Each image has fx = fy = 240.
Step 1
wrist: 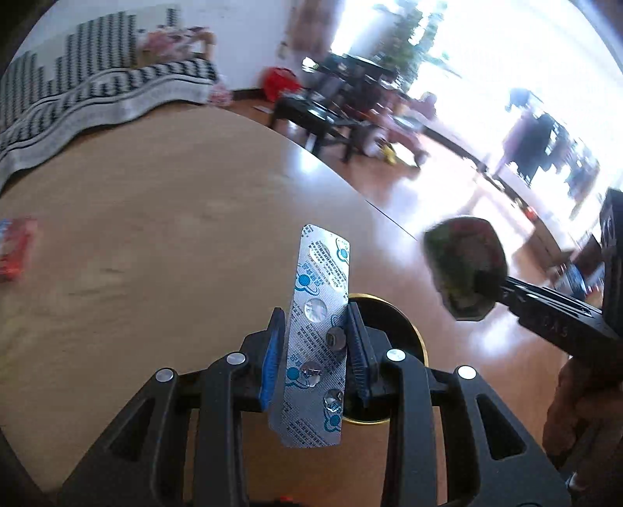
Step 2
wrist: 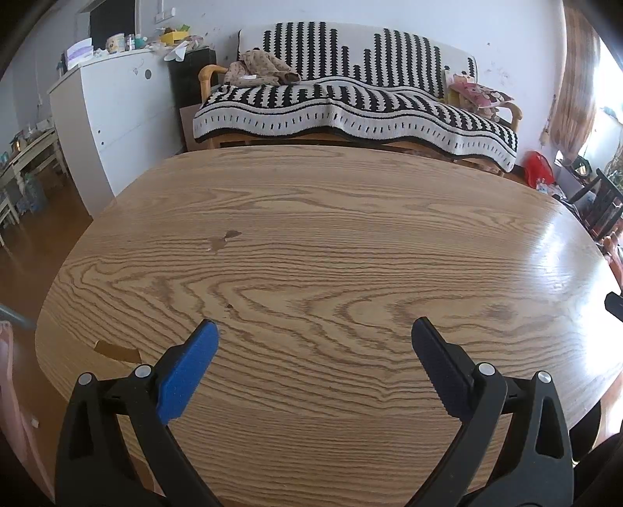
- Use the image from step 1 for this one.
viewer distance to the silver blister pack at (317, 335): 10.4cm
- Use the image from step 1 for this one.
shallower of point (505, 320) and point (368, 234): point (368, 234)
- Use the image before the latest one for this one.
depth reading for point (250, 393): 6.3cm
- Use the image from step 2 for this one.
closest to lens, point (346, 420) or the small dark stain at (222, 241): point (346, 420)
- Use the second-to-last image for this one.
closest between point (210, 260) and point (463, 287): point (463, 287)
